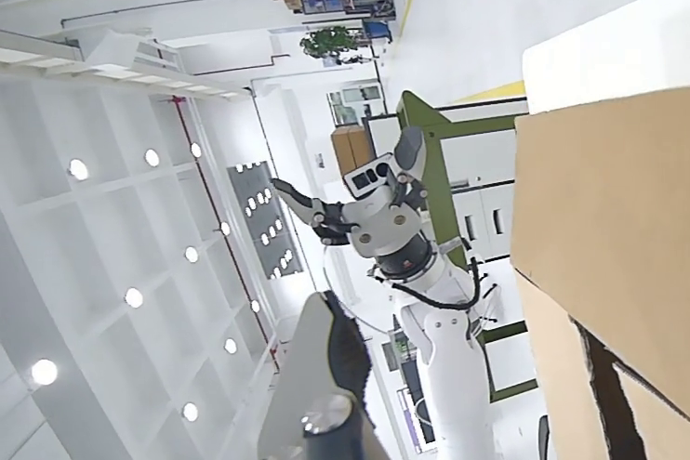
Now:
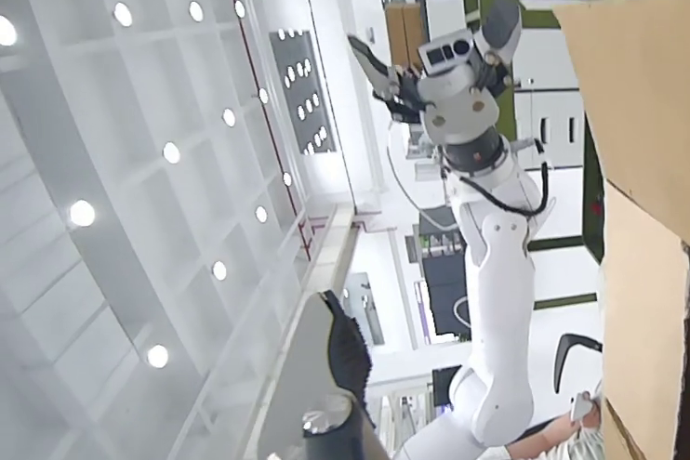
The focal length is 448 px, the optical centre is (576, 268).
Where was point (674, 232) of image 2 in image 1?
[563, 307]
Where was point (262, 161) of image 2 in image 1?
[228, 292]
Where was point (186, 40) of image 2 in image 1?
[143, 186]
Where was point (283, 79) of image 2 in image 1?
[244, 210]
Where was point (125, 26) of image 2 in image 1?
[81, 180]
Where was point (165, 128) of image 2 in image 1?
[126, 274]
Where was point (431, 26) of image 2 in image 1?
[376, 145]
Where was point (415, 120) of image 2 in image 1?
[343, 241]
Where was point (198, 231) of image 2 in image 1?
[165, 374]
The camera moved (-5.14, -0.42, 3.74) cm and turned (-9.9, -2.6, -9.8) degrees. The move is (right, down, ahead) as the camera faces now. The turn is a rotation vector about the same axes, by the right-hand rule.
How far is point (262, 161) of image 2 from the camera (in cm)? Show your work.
Match in image 1: (228, 292)
Lens distortion: too large to triangulate
Estimated depth ≈ 627.1 cm
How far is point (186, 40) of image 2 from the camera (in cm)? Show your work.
Match in image 1: (143, 186)
Lens distortion: too large to triangulate
Estimated depth ≈ 506.9 cm
